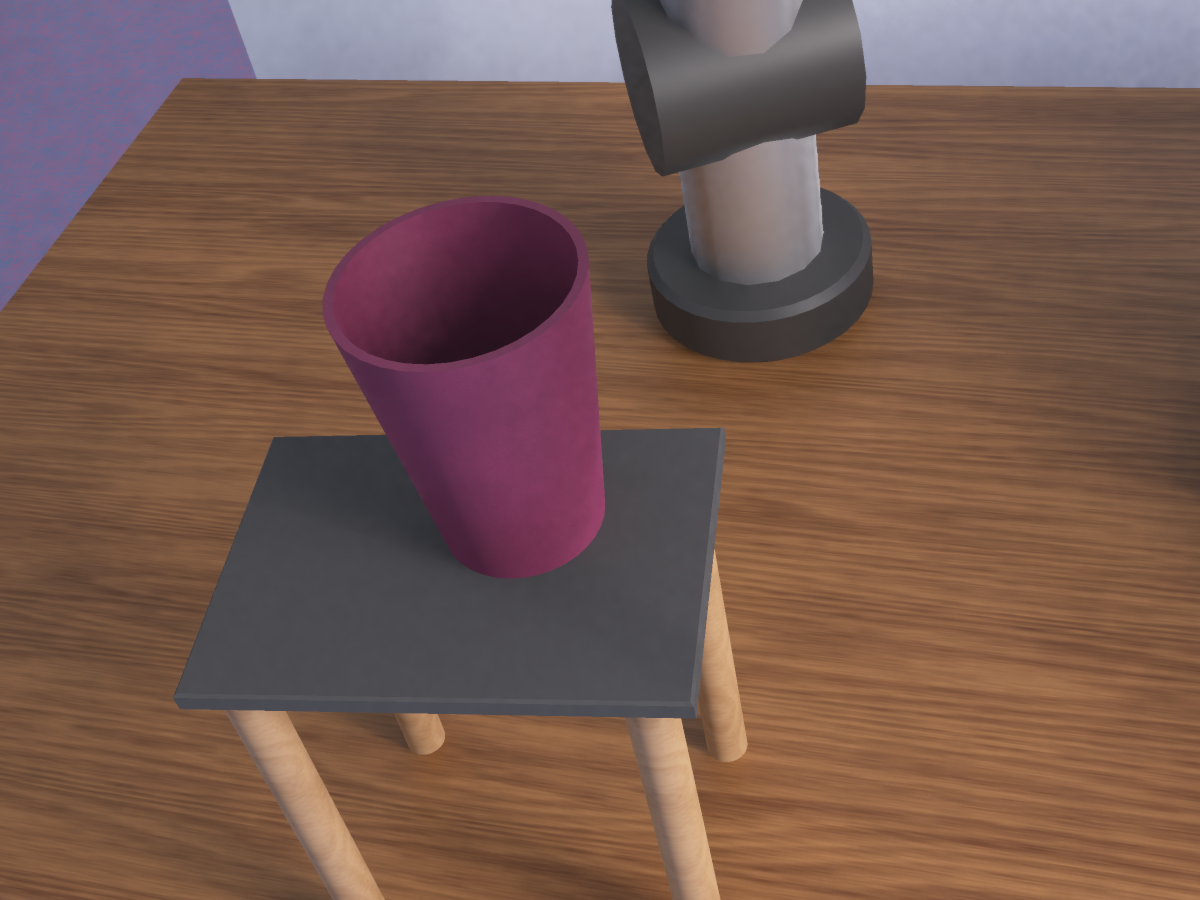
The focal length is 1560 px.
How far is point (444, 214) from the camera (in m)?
0.467
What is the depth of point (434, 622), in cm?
48.5
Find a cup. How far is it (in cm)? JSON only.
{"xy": [498, 409], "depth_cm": 42.9}
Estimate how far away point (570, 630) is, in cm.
47.4
